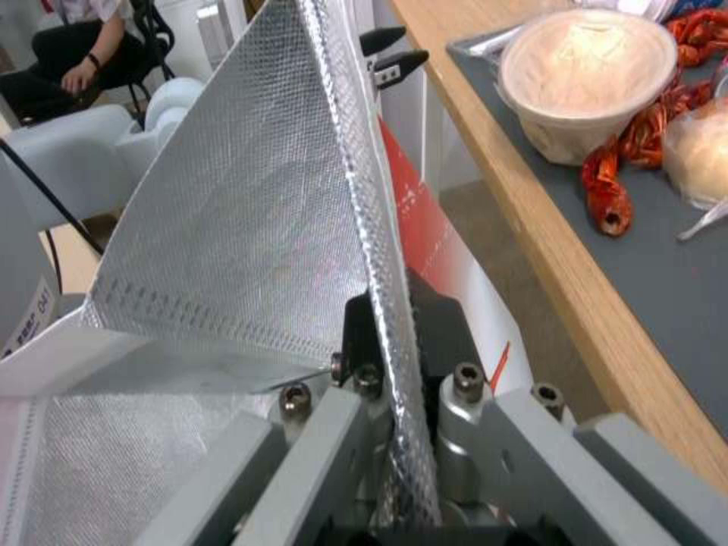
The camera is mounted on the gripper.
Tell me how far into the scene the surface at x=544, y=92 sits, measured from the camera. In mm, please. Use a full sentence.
From the viewpoint of this photo, the surface at x=544, y=92 is 397mm away.
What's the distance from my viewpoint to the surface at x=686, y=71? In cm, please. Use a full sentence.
The surface at x=686, y=71 sits 44.4cm from the camera.
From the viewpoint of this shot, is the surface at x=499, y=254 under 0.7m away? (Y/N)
N
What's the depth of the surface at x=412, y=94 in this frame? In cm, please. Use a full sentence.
The depth of the surface at x=412, y=94 is 140.1cm.
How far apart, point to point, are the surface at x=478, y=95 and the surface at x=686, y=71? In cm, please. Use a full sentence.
The segment joining the surface at x=478, y=95 and the surface at x=686, y=71 has a length of 24.5cm.
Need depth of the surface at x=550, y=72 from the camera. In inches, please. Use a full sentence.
From the viewpoint of this photo, the surface at x=550, y=72 is 16.3in away.
